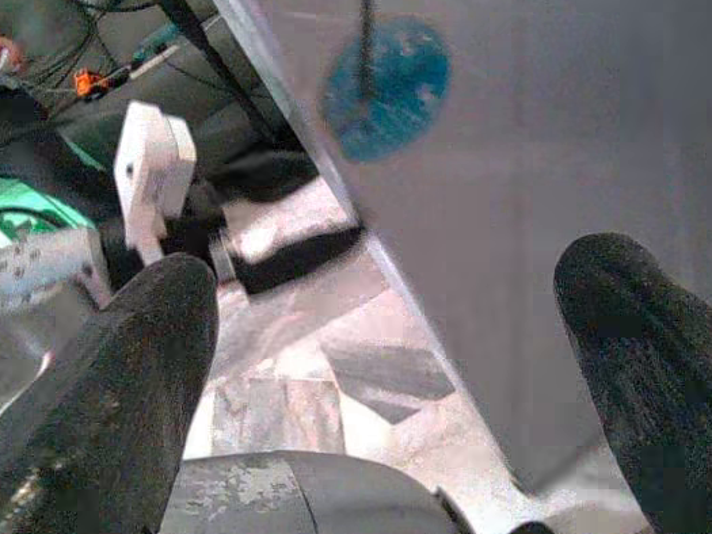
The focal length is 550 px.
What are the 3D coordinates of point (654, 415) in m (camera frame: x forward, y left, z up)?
(0.074, -0.041, -0.020)

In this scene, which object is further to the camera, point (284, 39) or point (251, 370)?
point (251, 370)

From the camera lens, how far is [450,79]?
298 mm

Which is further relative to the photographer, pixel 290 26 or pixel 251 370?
pixel 251 370

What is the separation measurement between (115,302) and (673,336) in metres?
0.078

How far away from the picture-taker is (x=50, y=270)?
26.8 cm

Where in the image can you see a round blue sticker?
(387, 87)

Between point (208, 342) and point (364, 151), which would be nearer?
point (208, 342)

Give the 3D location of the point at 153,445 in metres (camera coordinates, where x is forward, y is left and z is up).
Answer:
(0.074, 0.027, -0.024)

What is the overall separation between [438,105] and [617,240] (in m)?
0.227

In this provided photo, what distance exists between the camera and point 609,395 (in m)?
0.087

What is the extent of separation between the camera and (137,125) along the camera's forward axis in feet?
0.806

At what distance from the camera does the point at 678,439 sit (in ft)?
0.228

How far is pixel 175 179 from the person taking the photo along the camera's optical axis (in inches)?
9.91

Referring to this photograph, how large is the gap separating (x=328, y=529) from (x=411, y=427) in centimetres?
60.2

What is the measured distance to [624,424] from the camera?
0.083 metres

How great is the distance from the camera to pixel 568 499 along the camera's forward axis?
0.759 m

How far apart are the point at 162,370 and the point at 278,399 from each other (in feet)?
3.354
